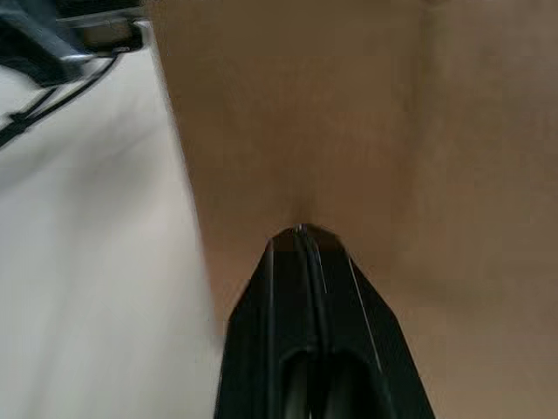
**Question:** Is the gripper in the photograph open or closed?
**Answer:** The gripper appears to be closed.

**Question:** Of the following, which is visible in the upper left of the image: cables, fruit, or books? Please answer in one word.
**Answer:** Cables

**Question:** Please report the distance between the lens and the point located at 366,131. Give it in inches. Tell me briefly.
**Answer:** It's roughly 3.1 in from the lens.

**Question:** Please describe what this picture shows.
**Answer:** The picture shows a dark, tapered gripper in front of a plain brown surface, with a whitish area on the left and part of a dark device with black cables in the upper left corner.

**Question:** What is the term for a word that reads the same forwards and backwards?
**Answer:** A palindrome

